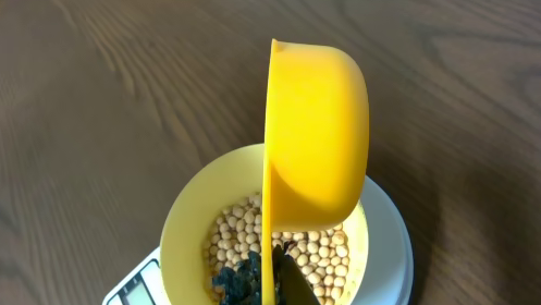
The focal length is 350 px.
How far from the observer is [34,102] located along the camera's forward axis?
18.20 inches

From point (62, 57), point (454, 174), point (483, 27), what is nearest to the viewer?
point (454, 174)

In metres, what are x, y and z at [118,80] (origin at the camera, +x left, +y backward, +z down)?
(0.192, -0.438, -0.091)

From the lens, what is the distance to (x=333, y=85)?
106 mm

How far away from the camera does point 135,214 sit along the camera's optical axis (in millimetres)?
326

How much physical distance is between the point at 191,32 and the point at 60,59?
0.211 m

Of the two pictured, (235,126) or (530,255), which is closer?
(530,255)

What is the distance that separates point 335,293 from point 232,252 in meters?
0.069

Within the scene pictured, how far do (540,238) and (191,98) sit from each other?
0.325 metres

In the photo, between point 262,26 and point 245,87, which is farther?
point 262,26

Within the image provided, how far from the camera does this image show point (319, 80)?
10.6cm

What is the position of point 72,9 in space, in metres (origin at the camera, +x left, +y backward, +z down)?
(0.327, -0.571, -0.236)

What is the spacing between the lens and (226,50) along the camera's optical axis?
0.411m

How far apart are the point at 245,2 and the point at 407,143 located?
282mm

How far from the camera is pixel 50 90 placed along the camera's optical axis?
46.7 cm

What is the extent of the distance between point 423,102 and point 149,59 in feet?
1.062

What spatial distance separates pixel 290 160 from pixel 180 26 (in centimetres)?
41.9

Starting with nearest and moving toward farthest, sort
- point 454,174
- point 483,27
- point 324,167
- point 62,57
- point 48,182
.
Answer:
1. point 324,167
2. point 454,174
3. point 483,27
4. point 48,182
5. point 62,57

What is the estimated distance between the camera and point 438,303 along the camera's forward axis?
228 mm

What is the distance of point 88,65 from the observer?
0.473 meters

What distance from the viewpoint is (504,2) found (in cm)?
34.2

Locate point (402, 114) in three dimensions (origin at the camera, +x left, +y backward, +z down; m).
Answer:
(-0.112, -0.307, -0.032)

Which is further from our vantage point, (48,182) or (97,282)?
(48,182)
